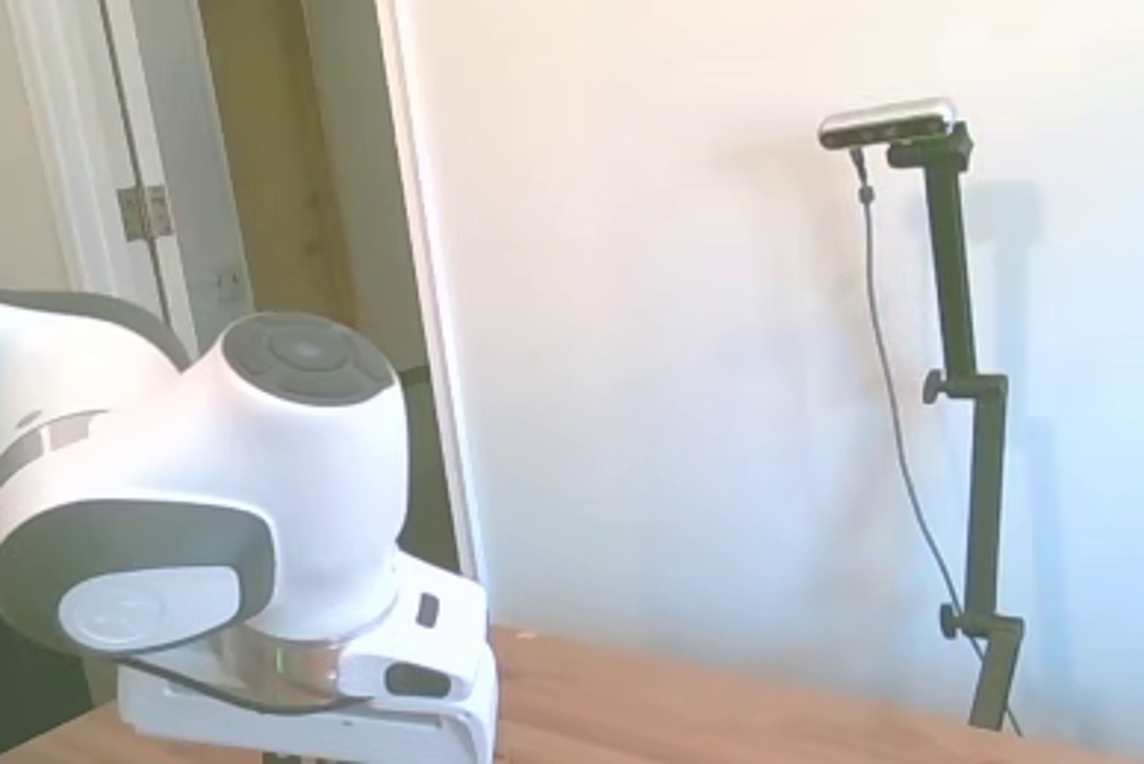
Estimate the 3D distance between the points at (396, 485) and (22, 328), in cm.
18.1
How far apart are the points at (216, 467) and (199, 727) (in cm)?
21.3
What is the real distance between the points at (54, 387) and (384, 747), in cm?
25.3
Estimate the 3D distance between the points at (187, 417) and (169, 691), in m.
0.201
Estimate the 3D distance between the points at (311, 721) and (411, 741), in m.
0.053
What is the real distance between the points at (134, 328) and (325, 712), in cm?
21.5
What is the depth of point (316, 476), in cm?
47.0
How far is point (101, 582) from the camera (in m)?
0.447
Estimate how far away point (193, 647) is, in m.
0.576
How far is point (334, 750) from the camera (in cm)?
61.7
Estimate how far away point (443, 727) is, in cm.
59.8
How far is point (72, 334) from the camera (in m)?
0.516
